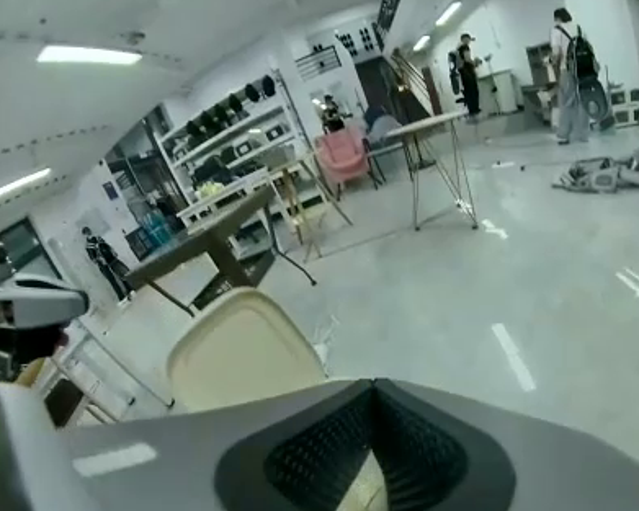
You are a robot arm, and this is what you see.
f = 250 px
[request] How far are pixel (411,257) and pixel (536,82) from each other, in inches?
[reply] 152.2 inches
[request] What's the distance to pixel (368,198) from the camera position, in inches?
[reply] 106.6 inches
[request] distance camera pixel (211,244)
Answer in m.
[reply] 0.826 metres
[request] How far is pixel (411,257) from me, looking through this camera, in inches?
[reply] 52.5 inches
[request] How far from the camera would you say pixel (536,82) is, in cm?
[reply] 232.5 centimetres
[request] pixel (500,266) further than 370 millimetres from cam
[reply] yep
